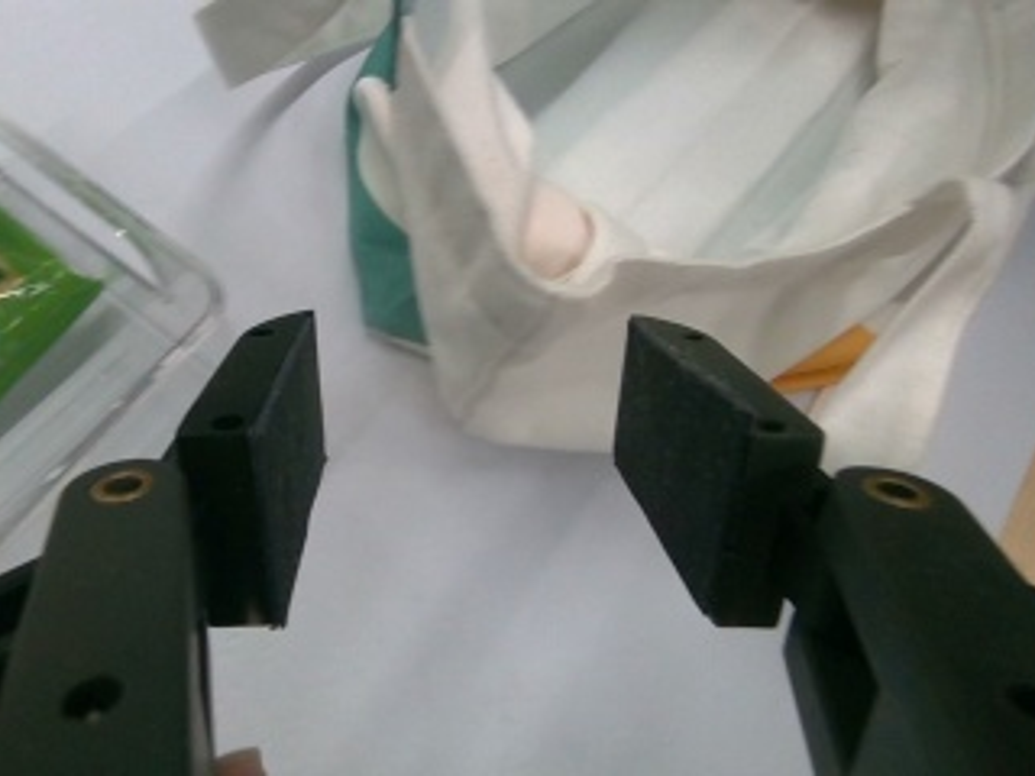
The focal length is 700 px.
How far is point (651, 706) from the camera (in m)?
0.199
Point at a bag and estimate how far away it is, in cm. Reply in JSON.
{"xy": [748, 169], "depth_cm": 28.6}
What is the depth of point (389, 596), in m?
0.208
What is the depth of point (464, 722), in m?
0.194
